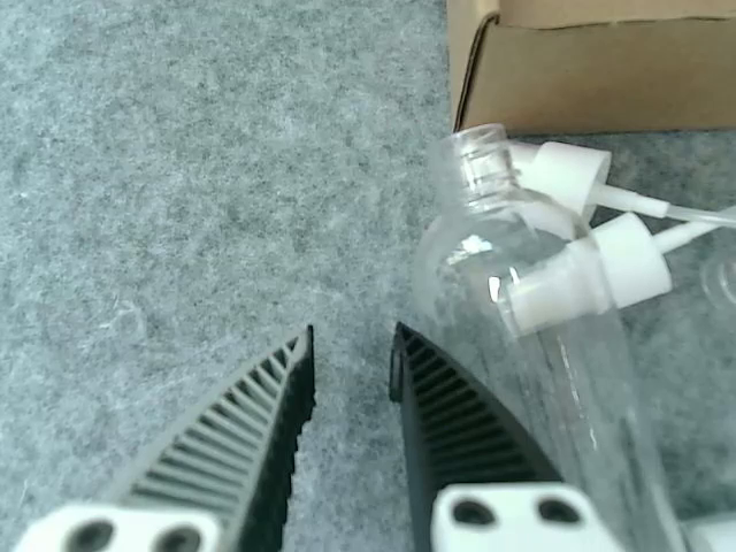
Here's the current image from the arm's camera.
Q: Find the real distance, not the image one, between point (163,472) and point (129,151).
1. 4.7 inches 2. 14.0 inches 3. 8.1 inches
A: 1.
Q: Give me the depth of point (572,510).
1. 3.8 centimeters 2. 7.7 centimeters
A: 2.
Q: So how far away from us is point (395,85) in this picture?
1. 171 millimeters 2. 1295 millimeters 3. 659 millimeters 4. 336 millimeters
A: 1.
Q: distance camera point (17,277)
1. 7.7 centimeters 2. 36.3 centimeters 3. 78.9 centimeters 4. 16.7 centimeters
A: 4.
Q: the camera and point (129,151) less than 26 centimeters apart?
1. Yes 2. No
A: 1.
